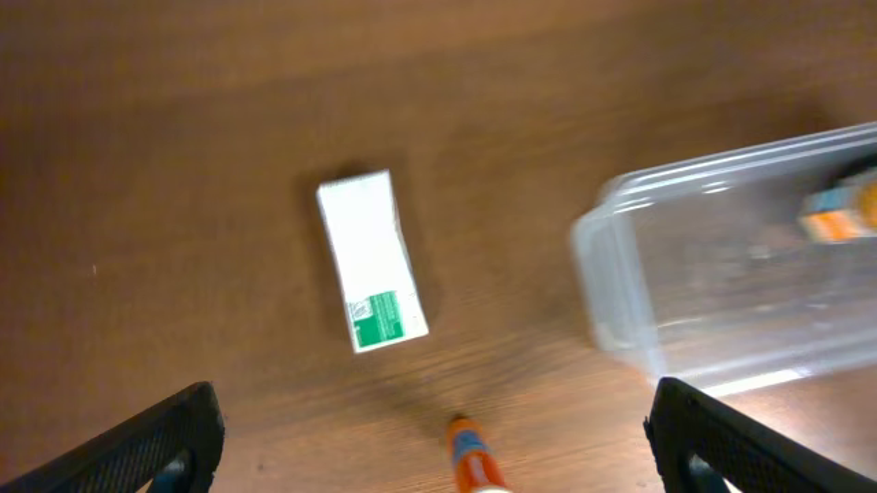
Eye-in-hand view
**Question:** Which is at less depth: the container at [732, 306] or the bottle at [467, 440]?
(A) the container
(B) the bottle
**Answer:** (B)

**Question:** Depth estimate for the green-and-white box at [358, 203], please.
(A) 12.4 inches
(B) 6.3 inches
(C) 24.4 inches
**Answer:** (A)

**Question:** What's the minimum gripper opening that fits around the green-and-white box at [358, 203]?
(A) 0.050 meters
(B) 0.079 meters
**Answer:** (A)

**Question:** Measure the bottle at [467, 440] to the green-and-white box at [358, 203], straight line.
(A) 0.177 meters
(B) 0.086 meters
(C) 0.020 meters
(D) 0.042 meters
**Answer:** (A)

